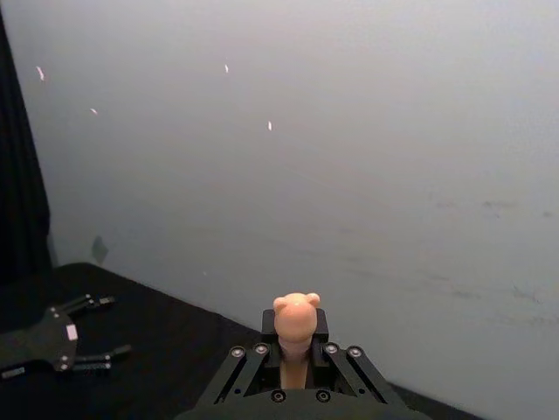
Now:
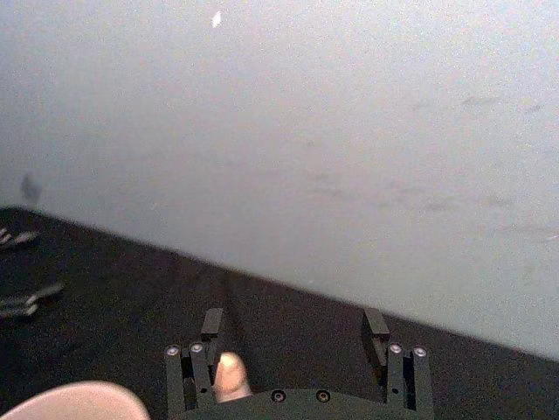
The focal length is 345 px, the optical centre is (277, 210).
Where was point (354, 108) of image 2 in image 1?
[383, 200]
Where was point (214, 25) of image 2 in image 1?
[265, 128]
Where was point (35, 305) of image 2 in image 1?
[110, 361]
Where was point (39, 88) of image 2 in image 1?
[117, 168]
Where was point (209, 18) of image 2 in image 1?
[261, 123]
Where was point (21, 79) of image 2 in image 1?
[104, 160]
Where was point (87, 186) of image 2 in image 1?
[147, 250]
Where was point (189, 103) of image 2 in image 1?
[241, 188]
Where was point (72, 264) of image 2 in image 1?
[129, 321]
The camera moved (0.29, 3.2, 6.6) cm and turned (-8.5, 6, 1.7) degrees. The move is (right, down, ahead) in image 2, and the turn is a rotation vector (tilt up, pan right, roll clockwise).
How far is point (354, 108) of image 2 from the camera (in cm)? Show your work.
In image 1: (383, 200)
Lens distortion: small
Without the rotation = (383, 200) rotated by (8.5, -6, -1.7) degrees = (345, 146)
Parallax in y = 146 - 108 = 38 px
Pixels from centre = 146 - 210 = -64 px
Depth = (focal length × move down - pixels from centre × move ahead) / parallax = (345 × 3.2 - (-64) × 6.6) / 38 = (1104 - (-422.4)) / 38 = 1526.4 / 38 = 40.2 cm
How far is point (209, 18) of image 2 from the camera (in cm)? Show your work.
In image 1: (261, 123)
Lens distortion: small
Without the rotation = (261, 123) rotated by (8.5, -6, -1.7) degrees = (219, 66)
Parallax in y = 66 - 18 = 48 px
Pixels from centre = 66 - 210 = -144 px
Depth = (focal length × move down - pixels from centre × move ahead) / parallax = (345 × 3.2 - (-144) × 6.6) / 48 = (1104 - (-950.4)) / 48 = 2054.4 / 48 = 42.8 cm
